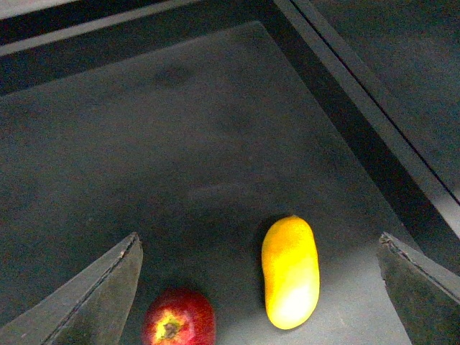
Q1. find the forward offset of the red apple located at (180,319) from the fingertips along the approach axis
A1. approximately 8.6 centimetres

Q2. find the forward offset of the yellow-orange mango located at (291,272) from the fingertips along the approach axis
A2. approximately 13.6 centimetres

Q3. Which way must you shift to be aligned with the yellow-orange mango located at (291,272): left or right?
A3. right

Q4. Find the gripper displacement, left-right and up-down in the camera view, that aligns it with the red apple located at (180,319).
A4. left 5.4 centimetres / down 17.9 centimetres

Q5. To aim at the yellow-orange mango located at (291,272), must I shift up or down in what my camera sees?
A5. down

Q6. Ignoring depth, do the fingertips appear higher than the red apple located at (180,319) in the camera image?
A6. yes

